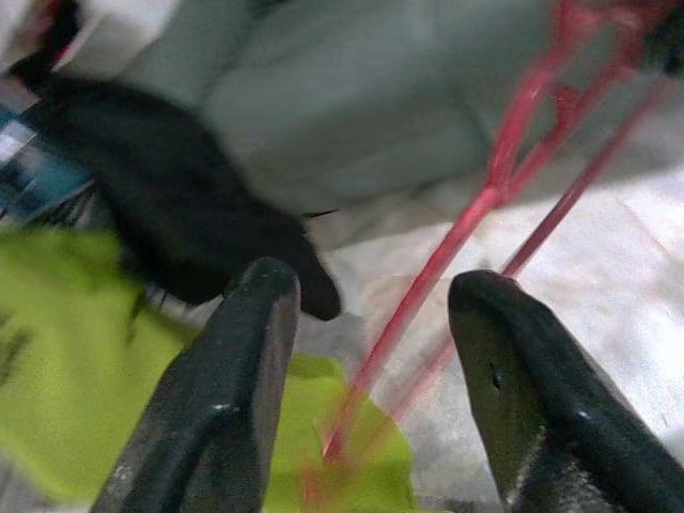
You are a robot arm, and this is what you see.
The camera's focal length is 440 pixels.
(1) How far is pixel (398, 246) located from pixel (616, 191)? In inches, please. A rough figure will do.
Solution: It comes to 18 in.
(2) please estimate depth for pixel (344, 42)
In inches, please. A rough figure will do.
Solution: Pixel (344, 42) sits about 32 in away.
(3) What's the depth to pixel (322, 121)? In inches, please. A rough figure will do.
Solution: Its depth is about 33 in.
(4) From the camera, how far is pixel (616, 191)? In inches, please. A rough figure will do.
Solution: 32 in or so.
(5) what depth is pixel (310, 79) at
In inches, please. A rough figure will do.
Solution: Around 32 in.
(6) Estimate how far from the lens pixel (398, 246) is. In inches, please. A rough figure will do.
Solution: That's 40 in.
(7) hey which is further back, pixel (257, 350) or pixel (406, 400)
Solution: Pixel (406, 400) is further.
